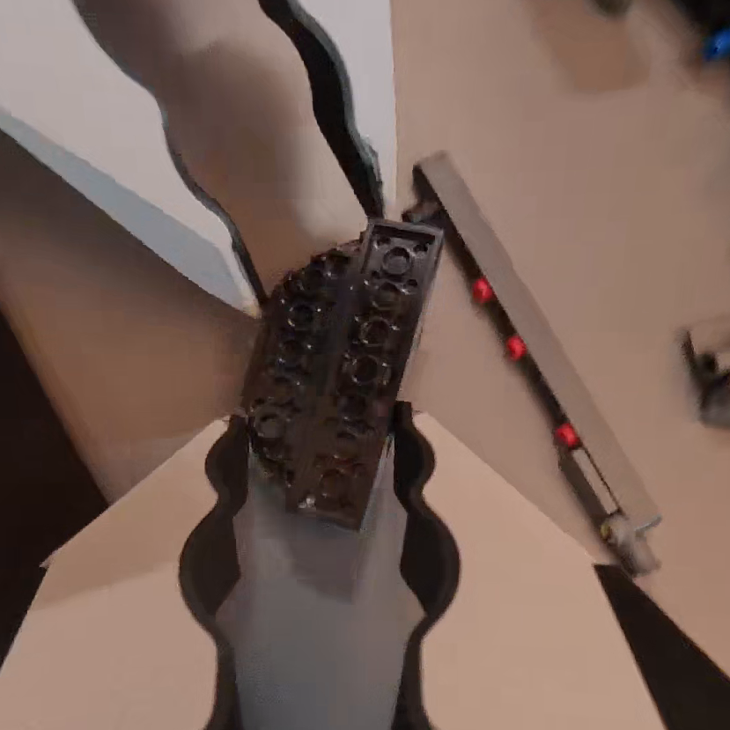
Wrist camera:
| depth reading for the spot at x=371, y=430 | 0.144 meters |
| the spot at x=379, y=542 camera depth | 0.160 meters |
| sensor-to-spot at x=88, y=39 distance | 0.120 meters |
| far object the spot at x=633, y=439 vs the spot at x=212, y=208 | the spot at x=633, y=439 |
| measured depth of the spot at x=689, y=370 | 0.181 meters |
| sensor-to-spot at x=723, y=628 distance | 0.161 meters |
